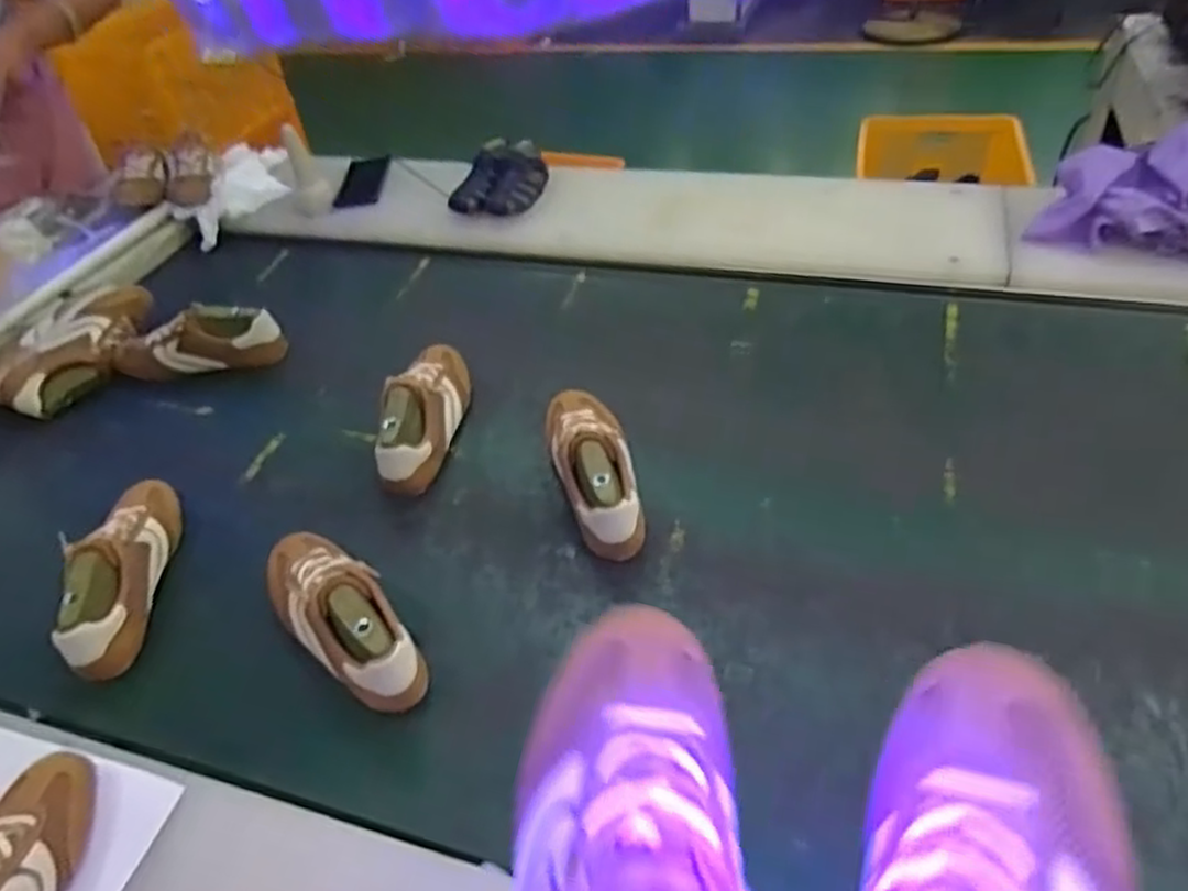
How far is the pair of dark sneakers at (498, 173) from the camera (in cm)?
130.0
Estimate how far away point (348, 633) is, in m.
0.730
